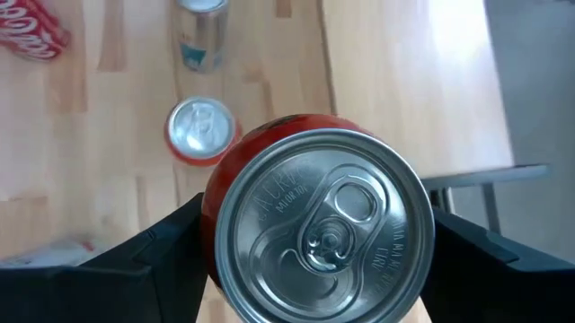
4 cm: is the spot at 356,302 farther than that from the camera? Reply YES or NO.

YES.

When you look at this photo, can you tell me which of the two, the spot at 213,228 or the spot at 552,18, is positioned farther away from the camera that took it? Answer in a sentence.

Between the spot at 213,228 and the spot at 552,18, the greater distance from the camera belongs to the spot at 552,18.

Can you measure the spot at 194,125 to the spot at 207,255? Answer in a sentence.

The direct distance between the spot at 194,125 and the spot at 207,255 works out to 18.7 cm.

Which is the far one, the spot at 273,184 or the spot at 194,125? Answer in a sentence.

Of the pair the spot at 273,184 and the spot at 194,125, the one farther out is the spot at 194,125.

